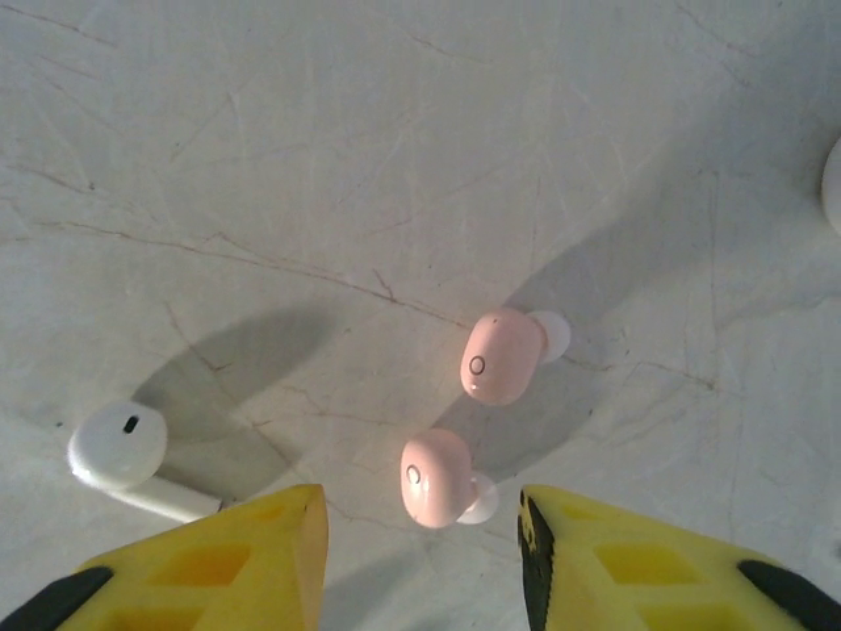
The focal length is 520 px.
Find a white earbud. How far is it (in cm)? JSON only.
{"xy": [118, 447], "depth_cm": 9.3}
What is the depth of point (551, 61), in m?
0.116
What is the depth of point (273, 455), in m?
0.111
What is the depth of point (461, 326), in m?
0.119
